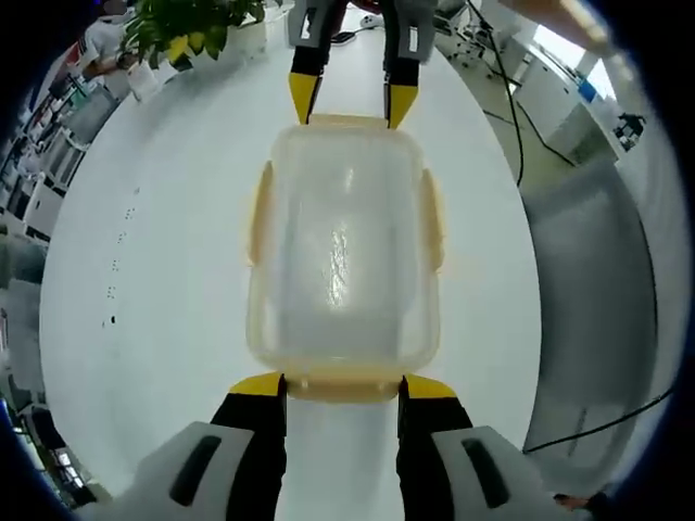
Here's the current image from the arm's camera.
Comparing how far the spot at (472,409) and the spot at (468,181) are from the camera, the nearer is the spot at (472,409).
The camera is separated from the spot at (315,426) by 0.18 metres.
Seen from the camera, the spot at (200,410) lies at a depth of 0.18 metres.
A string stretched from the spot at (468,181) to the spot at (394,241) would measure 0.17 metres.
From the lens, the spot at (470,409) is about 0.18 metres away.
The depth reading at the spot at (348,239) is 0.18 metres.
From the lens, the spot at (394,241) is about 0.18 metres away.
